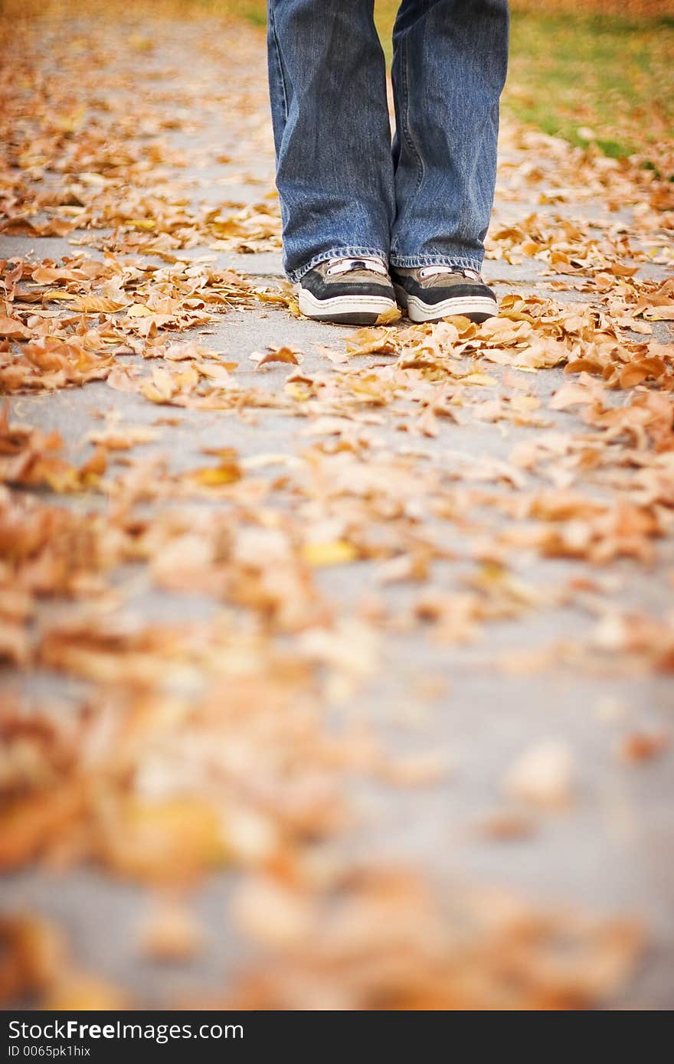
what is distance of the sneaker white rubber sole near 345,308 to the camera
Measure in cm. 121
Give the depth of the rolled denim cuff near 337,254 relative to the camera. Measure in cm. 122
i need the depth for the black sneaker near 443,292
Measure in cm. 122
